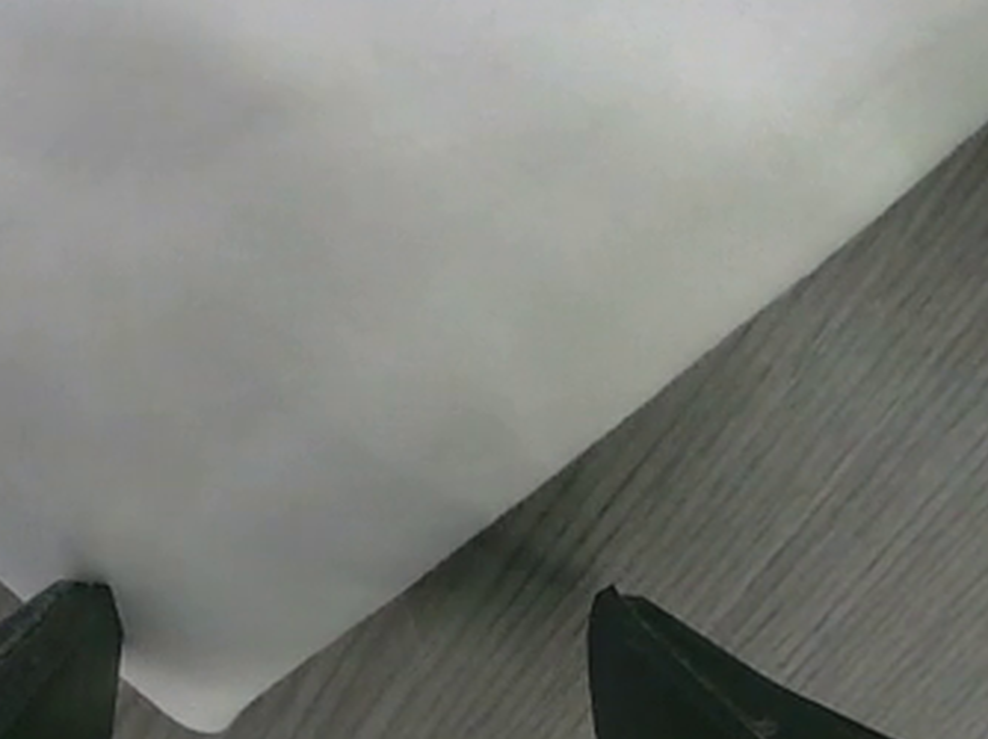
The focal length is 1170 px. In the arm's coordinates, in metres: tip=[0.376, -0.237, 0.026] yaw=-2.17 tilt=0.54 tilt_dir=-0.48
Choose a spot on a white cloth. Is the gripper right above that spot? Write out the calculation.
White cloth: pixel (211, 161)
Going straight down, the gripper lands at: (354, 584)
Gap right in the picture ≈ -0.016 m
Gap up in the picture ≈ 0.056 m
Picture right, in the arm's axes = (cos(yaw), sin(yaw)) = (cos(-2.17), sin(-2.17)) = (-0.564, -0.826)
Picture up, in the arm's axes = (-sin(yaw), cos(yaw)) = (0.826, -0.564)
Move = gap right · picture right + gap up · picture up = -0.016 · (-0.564, -0.826) + 0.056 · (0.826, -0.564) = (0.055, -0.018) m
Goal = tip + move = (0.376, -0.237) + (0.055, -0.018) = (0.431, -0.255) m
Length of the move = √(0.055² + (-0.018)²) = 0.058 m
Lined up (within 0.02 m)? 0.058 ≥ 0.02, so no
